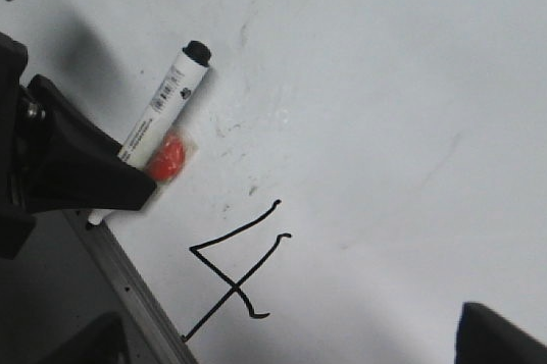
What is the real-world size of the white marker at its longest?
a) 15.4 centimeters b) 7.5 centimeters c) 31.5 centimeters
b)

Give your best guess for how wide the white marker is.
1.5 centimeters.

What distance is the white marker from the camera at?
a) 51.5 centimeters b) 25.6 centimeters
b)

